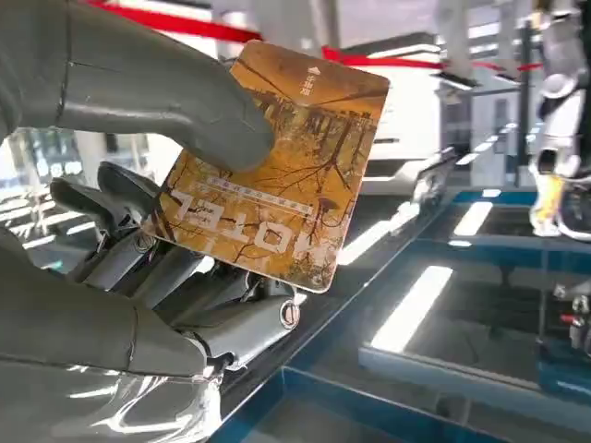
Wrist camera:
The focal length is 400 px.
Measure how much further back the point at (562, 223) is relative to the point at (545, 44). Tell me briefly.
About 0.28 m further away.
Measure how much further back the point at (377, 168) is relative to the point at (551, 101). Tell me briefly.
About 5.46 m further away.
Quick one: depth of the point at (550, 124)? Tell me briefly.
1.49 m or so.
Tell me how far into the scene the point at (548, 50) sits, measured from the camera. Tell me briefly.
That's 1.46 m.
